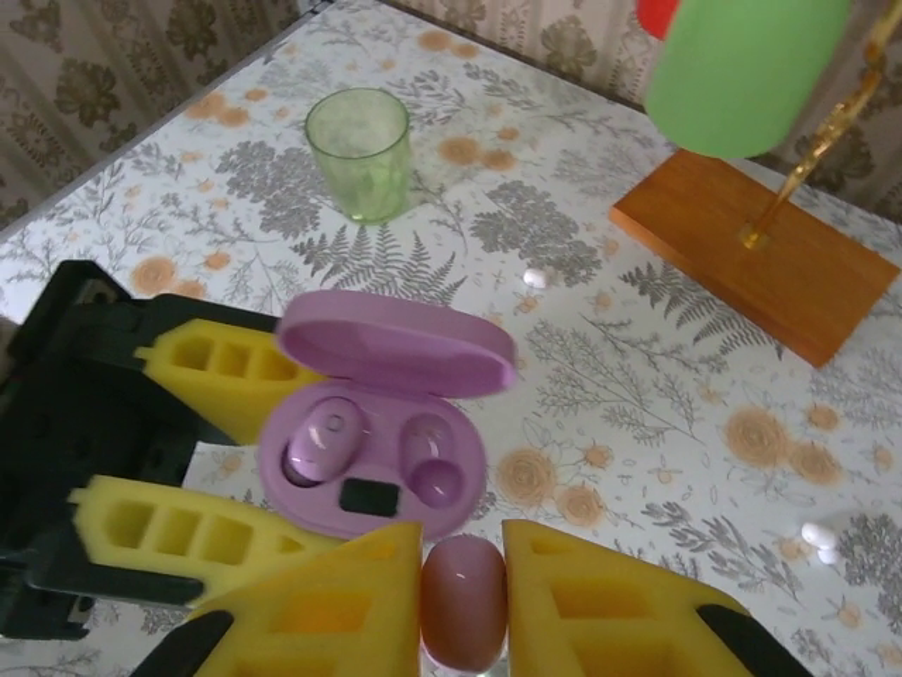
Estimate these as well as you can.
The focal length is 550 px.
[request] Along its longest axis, how long is the green cup (centimetres)? Just the number.
[reply] 11.0
[request] I'm trying to figure out if the green cup or the purple charging case is closer to the camera. Which?
[reply] purple charging case
[request] What's the grasp width for the earbud at (324, 444) (centimetres)? Just the number.
[reply] 1.5
[request] Check whether the width of the green cup is under 20 cm.
[reply] Yes
[request] The earbud at (324, 444) — how long is it (centimetres)? Just the number.
[reply] 2.4
